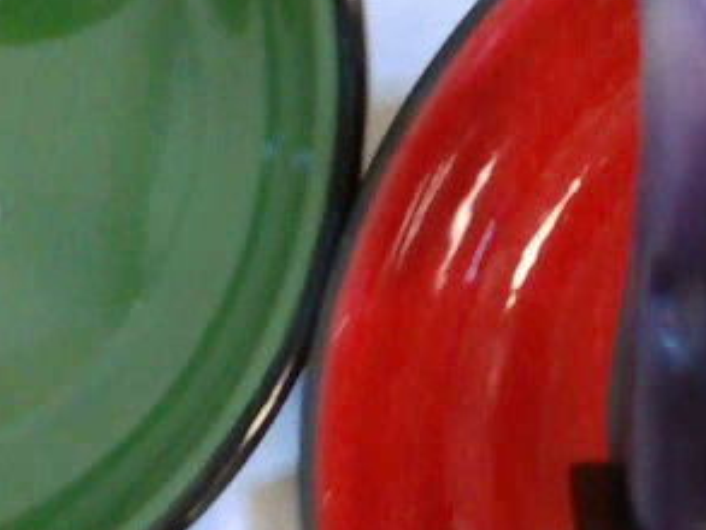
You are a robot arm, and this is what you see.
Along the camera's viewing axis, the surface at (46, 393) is 295 millimeters out.
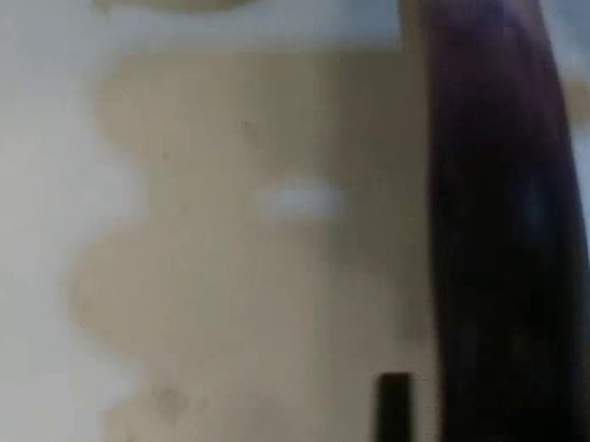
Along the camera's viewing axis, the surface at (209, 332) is 236 millimeters out.
